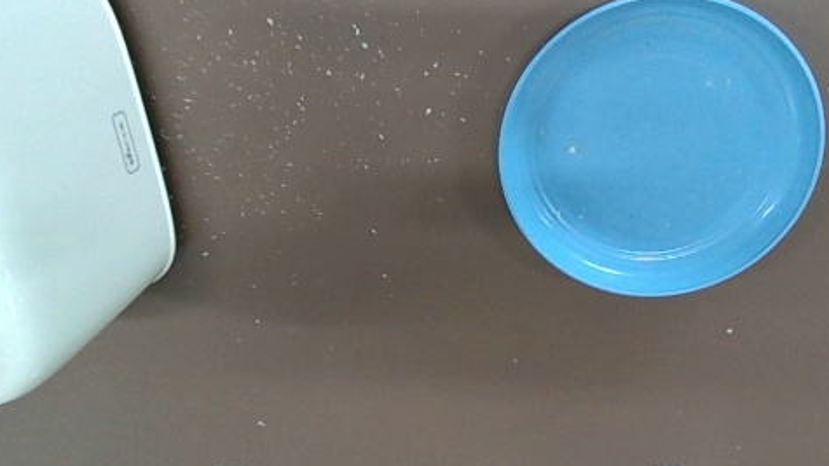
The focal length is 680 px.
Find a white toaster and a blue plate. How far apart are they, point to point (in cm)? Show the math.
White toaster: at (54, 234), depth ≈ 34.6 cm
Blue plate: at (662, 143), depth ≈ 43.1 cm
Gap across the image ≈ 33.9 cm
Depth gap = 43.1 − 34.6 = 8.5 cm
Straight-line distance = √(gap across the image² + depth gap²) = √(33.9² + 8.5²) = 34.9 cm
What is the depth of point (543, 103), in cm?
42.1
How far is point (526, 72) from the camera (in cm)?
40.0
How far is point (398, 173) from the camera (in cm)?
45.6
